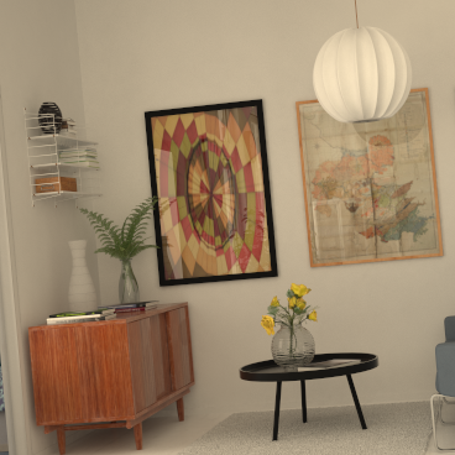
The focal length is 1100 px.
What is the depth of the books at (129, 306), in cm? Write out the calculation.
Edge pixels: (99, 308), (159, 304)
Actual size ~ 36.1 cm
Size in pixels = sqrt((159 - 99)**2 + (308 - 304)**2) = 60 px
Distance from the camera = focal length * actual size / size in pixels = 1100 * 36.1 / 60 = 661.8 cm
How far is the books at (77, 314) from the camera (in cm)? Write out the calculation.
Edge pixels: (47, 319), (115, 312)
Actual size ~ 37.3 cm
Size in pixels = sqrt((115 - 47)**2 + (319 - 312)**2) = 68 px
Distance from the camera = focal length * actual size / size in pixels = 1100 * 37.3 / 68 = 603.4 cm
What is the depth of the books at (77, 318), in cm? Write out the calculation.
Edge pixels: (46, 320), (115, 314)
Actual size ~ 37.7 cm
Size in pixels = sqrt((115 - 46)**2 + (320 - 314)**2) = 69 px
Distance from the camera = focal length * actual size / size in pixels = 1100 * 37.7 / 69 = 601.0 cm
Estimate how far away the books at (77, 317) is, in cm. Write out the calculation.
Edge pixels: (46, 319), (114, 314)
Actual size ~ 37.5 cm
Size in pixels = sqrt((114 - 46)**2 + (319 - 314)**2) = 68 px
Distance from the camera = focal length * actual size / size in pixels = 1100 * 37.5 / 68 = 606.6 cm
